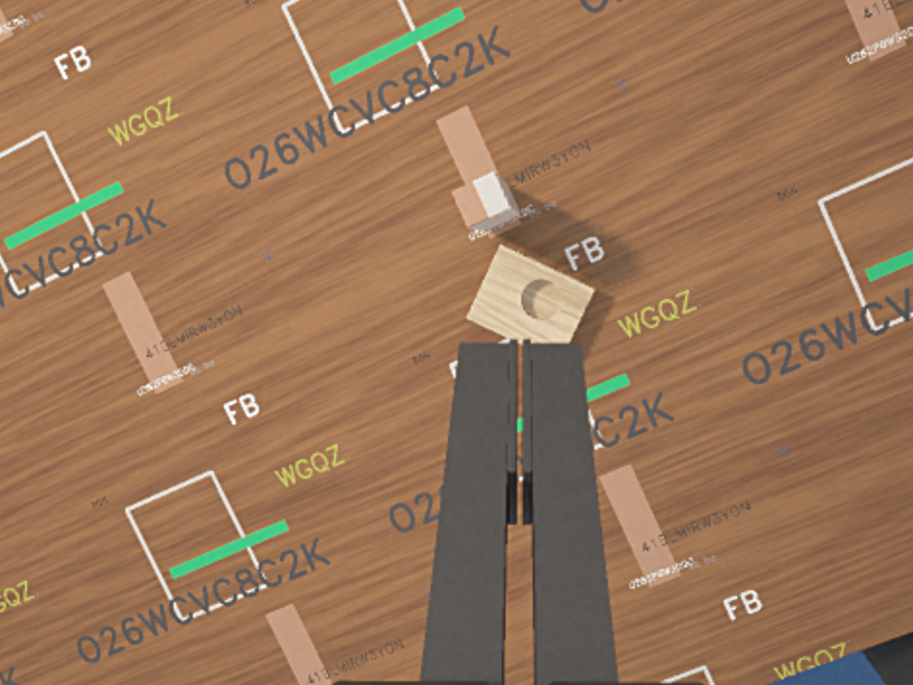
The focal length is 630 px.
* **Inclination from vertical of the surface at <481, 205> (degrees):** 89
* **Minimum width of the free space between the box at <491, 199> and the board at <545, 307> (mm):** 11
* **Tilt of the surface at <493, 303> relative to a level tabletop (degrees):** 0
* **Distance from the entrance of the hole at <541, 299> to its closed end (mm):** 8
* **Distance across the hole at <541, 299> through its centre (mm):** 25
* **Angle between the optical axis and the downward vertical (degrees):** 13
